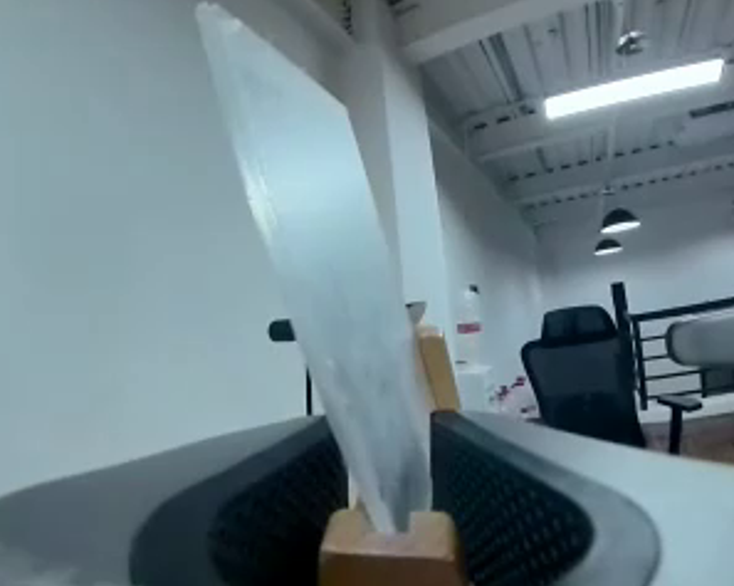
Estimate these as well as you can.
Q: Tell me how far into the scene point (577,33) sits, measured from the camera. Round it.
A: Roughly 1.9 metres
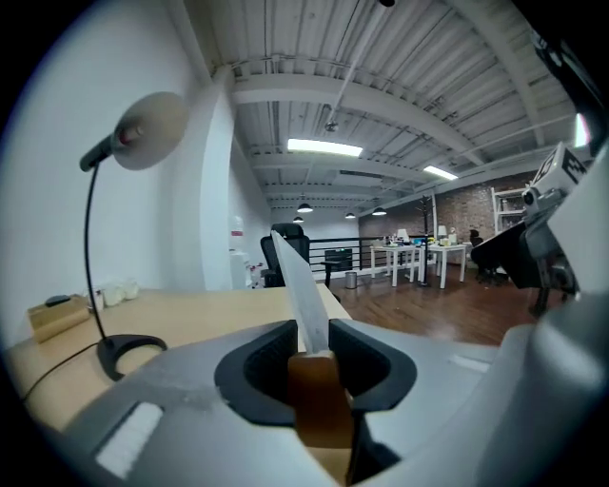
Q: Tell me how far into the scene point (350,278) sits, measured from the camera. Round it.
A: Roughly 2.7 metres
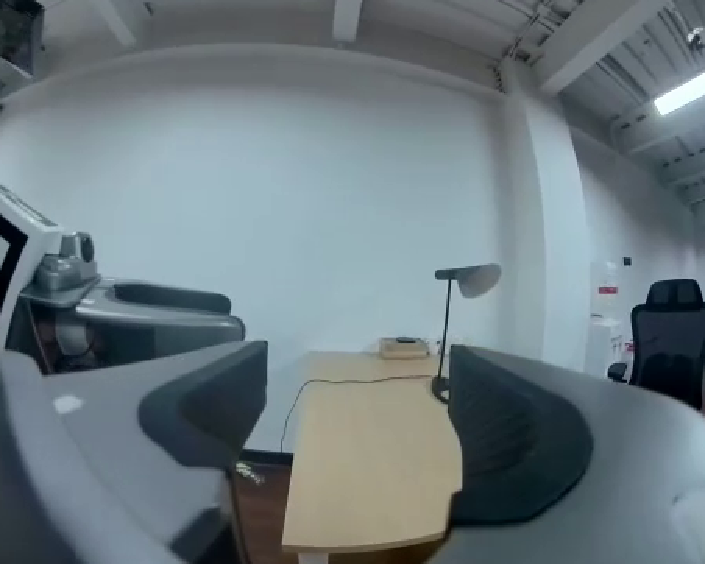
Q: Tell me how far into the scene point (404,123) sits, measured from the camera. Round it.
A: Roughly 1.2 metres
